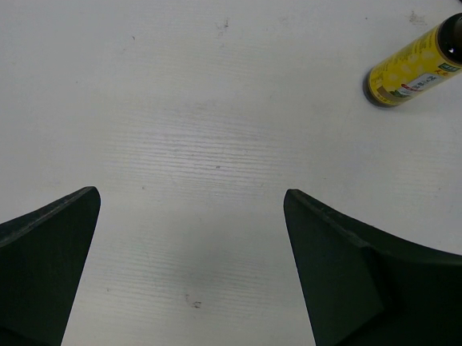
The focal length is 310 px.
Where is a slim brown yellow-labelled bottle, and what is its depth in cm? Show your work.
Location: (431, 60)
Edge pixels: (407, 45), (433, 86)
Apparent span = sqrt((433 - 407)^2 + (86 - 45)^2) = 49 px
True span ≈ 3.6 cm
Distance = focal length * true span / apparent span = 310 * 3.6 / 49 = 22.8 cm
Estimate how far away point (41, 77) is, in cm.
31.3
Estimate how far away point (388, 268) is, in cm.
6.7
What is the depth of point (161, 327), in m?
0.284
